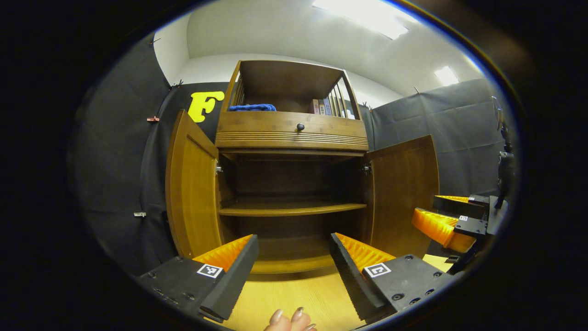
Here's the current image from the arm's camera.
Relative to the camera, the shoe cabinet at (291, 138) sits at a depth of 40.9 cm.
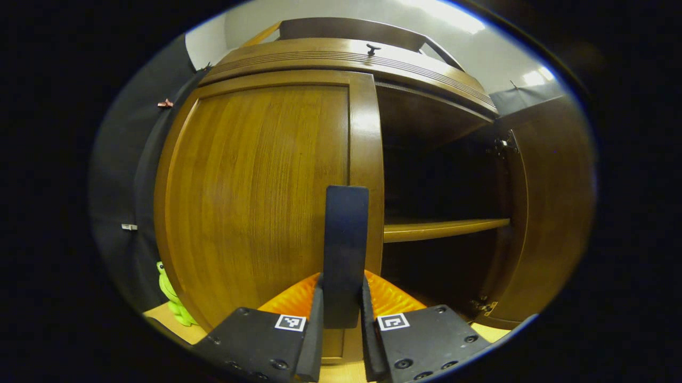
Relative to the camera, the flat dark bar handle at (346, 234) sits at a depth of 10.5 cm.
